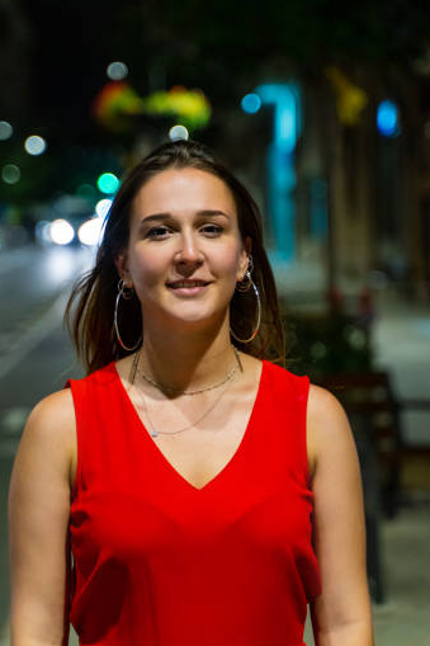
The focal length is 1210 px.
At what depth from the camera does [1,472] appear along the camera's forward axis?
8.94m

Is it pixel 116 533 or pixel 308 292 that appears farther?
pixel 308 292

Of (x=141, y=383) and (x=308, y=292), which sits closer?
(x=141, y=383)

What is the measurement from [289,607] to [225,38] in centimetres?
1033

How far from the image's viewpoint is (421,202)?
97.2 feet

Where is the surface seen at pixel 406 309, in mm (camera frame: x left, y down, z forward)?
(-3928, -287, 24943)

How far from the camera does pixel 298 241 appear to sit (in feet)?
169

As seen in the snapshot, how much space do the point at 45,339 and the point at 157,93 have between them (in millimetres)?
29380

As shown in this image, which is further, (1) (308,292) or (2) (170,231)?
(1) (308,292)

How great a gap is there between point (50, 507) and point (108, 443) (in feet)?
0.52

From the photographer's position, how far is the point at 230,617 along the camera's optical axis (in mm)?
2205

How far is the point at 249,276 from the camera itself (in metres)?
2.57

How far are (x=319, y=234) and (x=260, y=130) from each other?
2098 centimetres

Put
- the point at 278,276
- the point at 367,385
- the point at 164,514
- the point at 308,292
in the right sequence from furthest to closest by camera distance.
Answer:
the point at 278,276, the point at 308,292, the point at 367,385, the point at 164,514

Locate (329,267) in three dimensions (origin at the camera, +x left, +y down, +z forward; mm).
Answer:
(-1445, -707, 15382)

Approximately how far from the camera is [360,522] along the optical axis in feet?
7.55

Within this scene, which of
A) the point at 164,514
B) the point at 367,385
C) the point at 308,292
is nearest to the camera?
the point at 164,514

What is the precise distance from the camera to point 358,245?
38730 mm

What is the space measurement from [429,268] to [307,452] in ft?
87.0

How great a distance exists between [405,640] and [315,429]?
10.6 feet

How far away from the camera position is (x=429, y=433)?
34.0ft

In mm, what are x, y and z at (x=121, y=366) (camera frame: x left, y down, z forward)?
(190, 87, 2458)

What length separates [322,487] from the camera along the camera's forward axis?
2275 mm
